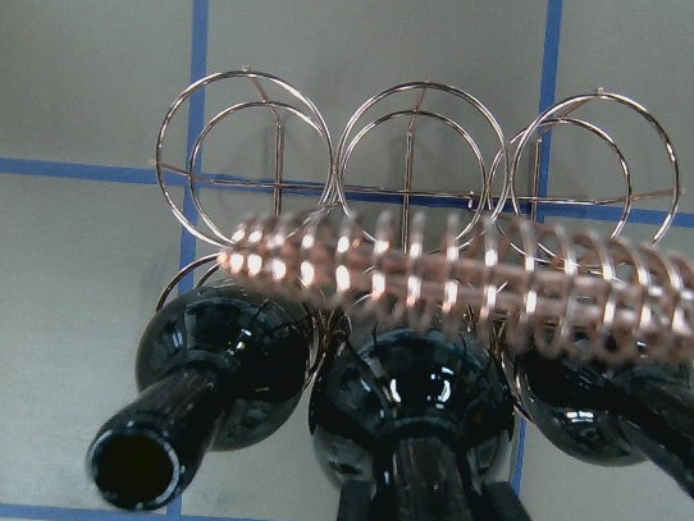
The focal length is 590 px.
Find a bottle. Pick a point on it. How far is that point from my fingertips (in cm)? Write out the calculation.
Where the fingertips would meet: at (427, 518), depth ≈ 16.0 cm
Bottle: at (224, 351), depth ≈ 22.6 cm
Ahead = object depth - fingertip depth = 22.6 - 16.0 = 6.6 cm
Right of the fingertips ≈ -7.3 cm
Down from the fingertips ≈ -3.9 cm
Total distance = √(ahead² + right² + down²) = √(6.6² + (-7.3)² + (-3.9)²) = 10.6 cm
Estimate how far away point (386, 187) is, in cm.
40.2
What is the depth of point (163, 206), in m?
0.40
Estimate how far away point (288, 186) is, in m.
0.40
